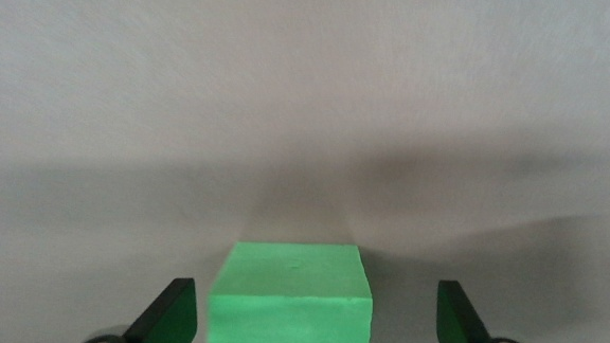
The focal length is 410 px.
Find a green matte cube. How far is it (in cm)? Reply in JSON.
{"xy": [291, 324], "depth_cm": 14.1}
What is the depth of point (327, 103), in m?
0.196
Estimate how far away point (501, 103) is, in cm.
20.0
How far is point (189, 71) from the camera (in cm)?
19.1
